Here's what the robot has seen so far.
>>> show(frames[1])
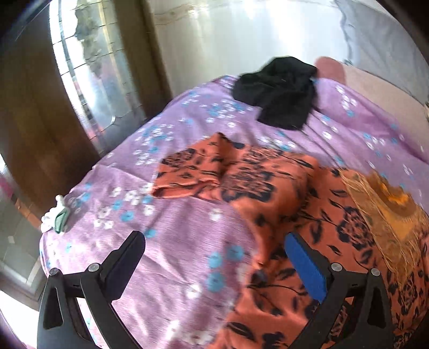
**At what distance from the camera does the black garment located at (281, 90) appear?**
35.1 centimeters

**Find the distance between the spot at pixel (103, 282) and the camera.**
5.4 centimeters

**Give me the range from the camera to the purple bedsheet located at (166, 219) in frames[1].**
21.9 centimeters

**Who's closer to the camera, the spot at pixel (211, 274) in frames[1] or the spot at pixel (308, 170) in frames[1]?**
The spot at pixel (211, 274) in frames[1]

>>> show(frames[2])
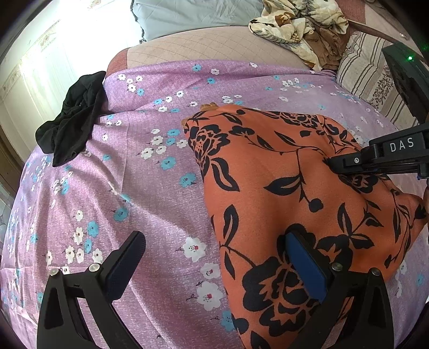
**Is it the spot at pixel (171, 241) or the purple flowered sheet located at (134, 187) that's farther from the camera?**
The purple flowered sheet located at (134, 187)

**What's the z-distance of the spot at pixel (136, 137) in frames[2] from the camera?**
28.2 centimeters

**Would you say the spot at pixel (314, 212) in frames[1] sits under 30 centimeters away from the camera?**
Yep

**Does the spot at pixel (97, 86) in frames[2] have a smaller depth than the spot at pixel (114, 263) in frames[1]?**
Nope

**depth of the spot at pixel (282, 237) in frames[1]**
17.5 centimeters

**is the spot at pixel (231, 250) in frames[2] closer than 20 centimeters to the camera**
Yep

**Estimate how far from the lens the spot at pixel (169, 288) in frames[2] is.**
12.6 centimeters

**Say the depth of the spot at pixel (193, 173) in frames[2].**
21.0 centimeters

